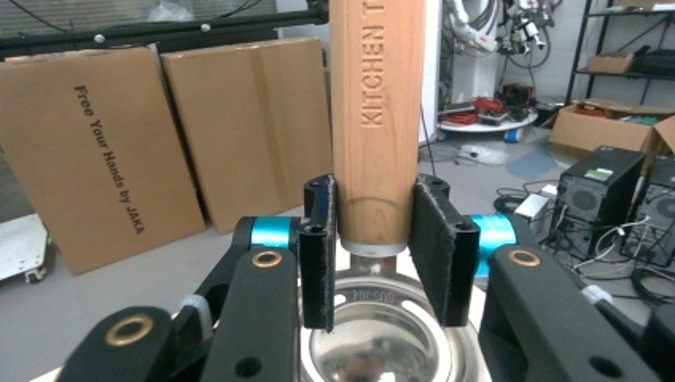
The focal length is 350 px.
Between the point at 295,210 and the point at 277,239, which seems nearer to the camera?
the point at 277,239

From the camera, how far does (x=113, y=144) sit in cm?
148.2

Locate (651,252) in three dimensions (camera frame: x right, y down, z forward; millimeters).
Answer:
(1219, 240, 1332)

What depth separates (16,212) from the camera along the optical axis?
2188mm

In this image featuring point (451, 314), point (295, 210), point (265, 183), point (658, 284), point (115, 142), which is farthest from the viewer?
point (295, 210)

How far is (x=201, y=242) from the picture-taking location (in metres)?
1.735

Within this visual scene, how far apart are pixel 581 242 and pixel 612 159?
1.206 ft

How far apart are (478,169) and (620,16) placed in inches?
60.85

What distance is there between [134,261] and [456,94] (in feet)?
8.376

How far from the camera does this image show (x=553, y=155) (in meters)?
2.330

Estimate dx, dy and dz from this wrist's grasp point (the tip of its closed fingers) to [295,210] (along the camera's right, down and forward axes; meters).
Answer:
(-0.250, 0.111, 1.889)

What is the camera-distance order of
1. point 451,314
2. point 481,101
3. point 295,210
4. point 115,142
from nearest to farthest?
point 451,314, point 115,142, point 295,210, point 481,101

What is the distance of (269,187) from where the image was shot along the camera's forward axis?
186.8 centimetres

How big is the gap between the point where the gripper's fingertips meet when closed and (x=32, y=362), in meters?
1.608

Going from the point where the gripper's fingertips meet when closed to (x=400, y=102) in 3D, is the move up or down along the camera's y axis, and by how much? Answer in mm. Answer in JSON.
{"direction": "up", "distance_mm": 31}

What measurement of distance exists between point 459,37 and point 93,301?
2.636m

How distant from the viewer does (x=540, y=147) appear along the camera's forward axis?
2.468 m

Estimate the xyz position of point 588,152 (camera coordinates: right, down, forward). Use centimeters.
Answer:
(155.3, -23.8, 212.5)

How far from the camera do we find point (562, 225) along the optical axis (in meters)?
1.424

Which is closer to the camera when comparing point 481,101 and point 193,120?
point 193,120

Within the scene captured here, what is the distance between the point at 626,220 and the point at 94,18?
2789 mm

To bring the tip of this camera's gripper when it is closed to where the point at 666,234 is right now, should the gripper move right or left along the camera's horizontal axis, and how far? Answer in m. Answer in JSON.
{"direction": "right", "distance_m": 1.174}

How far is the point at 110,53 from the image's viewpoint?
54.17 inches

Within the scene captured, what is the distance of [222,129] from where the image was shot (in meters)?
1.623

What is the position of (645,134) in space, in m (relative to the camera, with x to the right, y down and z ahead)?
(1.655, -0.301, 1.844)

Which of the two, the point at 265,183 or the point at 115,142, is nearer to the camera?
the point at 115,142

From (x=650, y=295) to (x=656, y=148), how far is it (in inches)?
43.71
